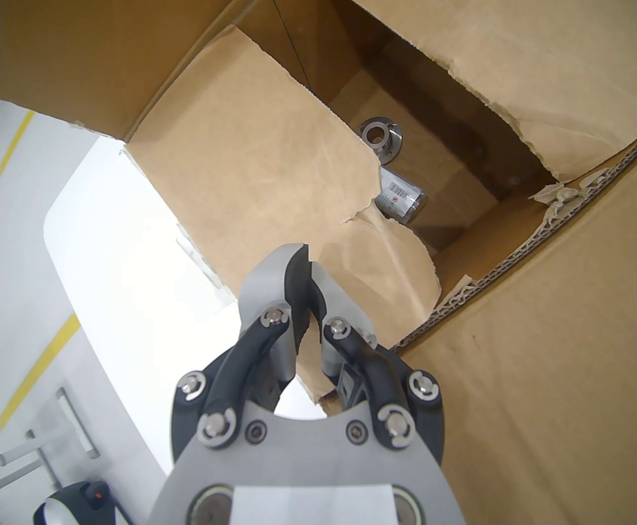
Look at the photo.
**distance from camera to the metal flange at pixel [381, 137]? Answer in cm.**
About 26.4 centimeters

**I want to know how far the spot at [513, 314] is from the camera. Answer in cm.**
About 10.9 centimeters

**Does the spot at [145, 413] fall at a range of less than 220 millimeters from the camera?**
No

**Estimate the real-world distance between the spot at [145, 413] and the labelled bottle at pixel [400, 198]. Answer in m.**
About 0.510 meters

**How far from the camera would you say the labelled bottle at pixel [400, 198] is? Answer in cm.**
About 23.4 centimeters

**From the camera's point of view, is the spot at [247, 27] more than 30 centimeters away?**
No

